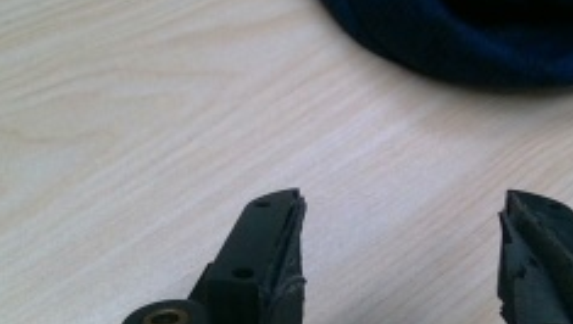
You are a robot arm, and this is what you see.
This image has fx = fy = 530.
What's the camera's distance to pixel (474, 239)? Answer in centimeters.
The camera is 13.4 centimeters from pixel (474, 239).
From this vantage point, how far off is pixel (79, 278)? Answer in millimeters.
Somewhere near 133 millimeters.
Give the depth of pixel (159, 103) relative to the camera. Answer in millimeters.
The camera is 166 millimeters from pixel (159, 103).
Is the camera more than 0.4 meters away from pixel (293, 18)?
nope
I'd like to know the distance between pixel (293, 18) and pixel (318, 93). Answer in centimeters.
About 3.6 centimeters, straight-line.
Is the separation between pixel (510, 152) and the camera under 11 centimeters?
nope
